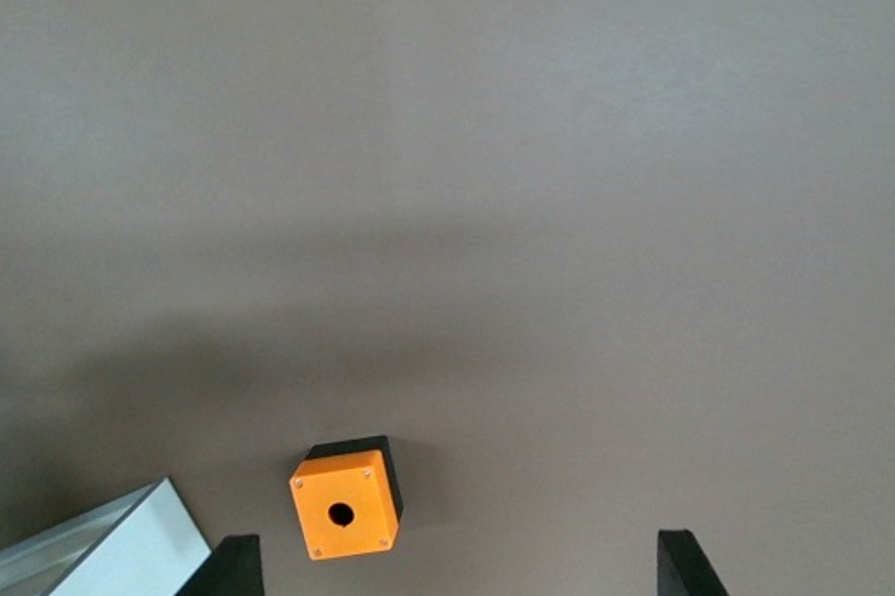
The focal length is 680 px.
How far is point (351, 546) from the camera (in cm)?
57.1
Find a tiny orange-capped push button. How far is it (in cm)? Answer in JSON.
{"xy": [348, 499], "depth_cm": 56.0}
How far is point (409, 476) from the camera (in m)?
0.619
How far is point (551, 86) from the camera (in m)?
0.534
